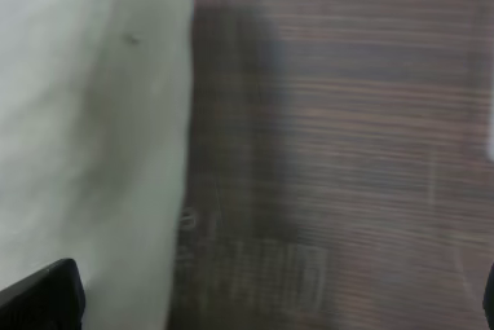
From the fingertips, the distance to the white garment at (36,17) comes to 0.095 m.
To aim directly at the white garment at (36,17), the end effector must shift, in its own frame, up.
